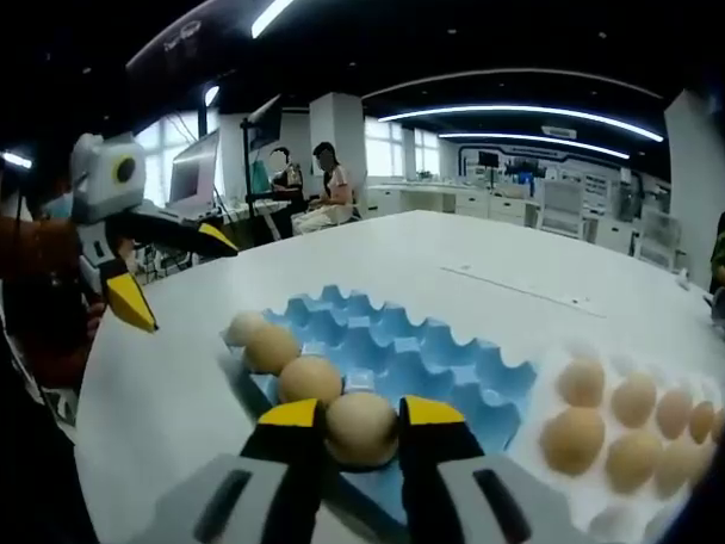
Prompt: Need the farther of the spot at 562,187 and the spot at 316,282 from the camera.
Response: The spot at 562,187 is the more distant one.

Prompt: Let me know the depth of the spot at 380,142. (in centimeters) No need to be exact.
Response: I'd say 539 cm.

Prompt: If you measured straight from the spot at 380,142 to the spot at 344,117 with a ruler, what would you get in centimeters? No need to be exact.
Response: Around 173 cm.

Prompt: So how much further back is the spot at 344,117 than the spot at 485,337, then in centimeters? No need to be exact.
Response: It's 364 cm deeper.

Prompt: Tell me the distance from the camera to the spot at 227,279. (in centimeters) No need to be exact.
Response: Close to 42 cm.

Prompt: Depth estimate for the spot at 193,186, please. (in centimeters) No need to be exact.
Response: That's 61 cm.

